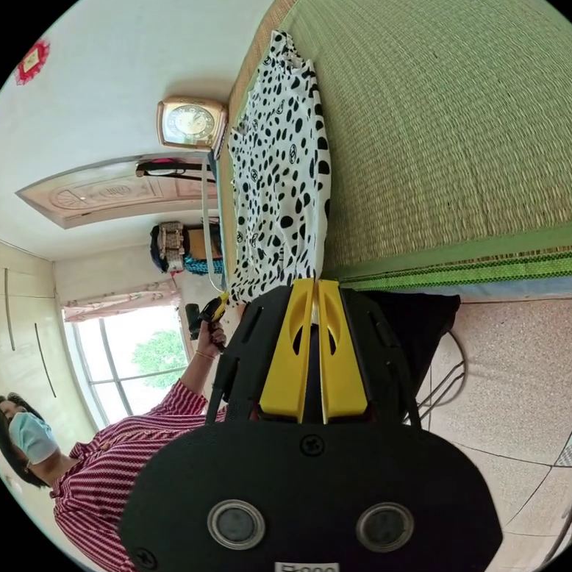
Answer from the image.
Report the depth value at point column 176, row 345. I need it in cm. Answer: 305.5 cm
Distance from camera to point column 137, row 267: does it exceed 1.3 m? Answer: yes
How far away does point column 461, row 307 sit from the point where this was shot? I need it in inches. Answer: 21.1 in
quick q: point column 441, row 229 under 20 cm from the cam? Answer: yes
